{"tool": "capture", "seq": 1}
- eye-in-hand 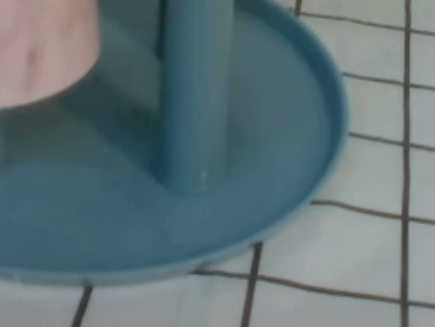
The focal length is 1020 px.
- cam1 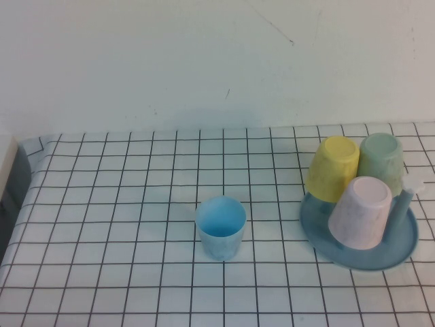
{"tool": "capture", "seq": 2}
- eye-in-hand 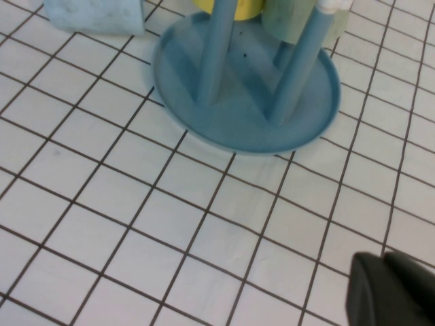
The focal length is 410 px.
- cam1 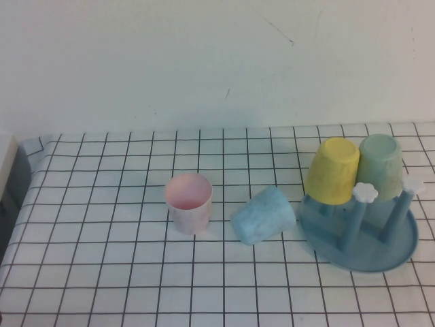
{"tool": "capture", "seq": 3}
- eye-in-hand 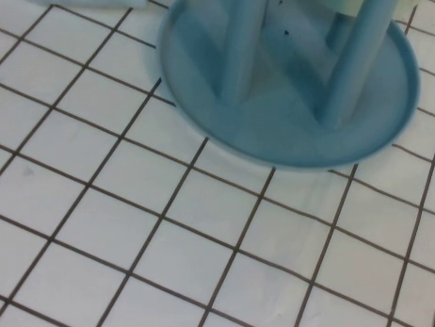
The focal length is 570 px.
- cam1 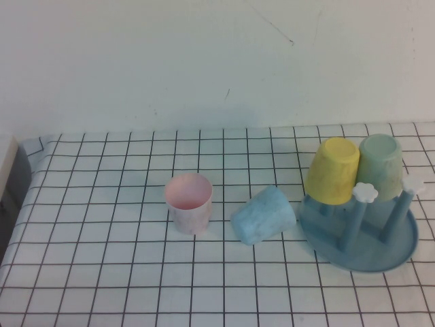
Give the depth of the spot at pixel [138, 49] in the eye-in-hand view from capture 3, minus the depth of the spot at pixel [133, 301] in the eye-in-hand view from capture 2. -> 11.8cm.
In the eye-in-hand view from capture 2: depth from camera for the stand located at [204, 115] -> About 38.1cm.
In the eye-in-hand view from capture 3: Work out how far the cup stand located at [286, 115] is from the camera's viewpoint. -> About 39.0cm.
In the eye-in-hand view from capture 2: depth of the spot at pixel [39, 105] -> About 36.1cm.
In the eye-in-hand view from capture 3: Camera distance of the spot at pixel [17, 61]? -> About 39.3cm.
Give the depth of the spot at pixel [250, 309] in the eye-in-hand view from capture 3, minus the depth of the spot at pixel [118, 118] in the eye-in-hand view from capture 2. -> -5.2cm.
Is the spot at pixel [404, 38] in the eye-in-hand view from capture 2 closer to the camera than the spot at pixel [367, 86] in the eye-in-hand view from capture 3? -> No.
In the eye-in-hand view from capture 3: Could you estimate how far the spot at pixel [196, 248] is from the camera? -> About 33.2cm.
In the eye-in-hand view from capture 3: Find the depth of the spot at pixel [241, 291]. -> About 32.0cm.
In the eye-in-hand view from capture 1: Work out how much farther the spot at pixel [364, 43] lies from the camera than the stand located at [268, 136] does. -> About 6.1cm.
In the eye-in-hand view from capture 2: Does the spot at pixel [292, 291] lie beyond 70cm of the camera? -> No.
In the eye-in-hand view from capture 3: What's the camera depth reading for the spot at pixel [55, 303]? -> About 30.7cm.
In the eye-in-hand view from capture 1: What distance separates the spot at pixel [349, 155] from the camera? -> About 37.2cm.
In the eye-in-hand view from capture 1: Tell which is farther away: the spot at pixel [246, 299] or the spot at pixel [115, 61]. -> The spot at pixel [115, 61].
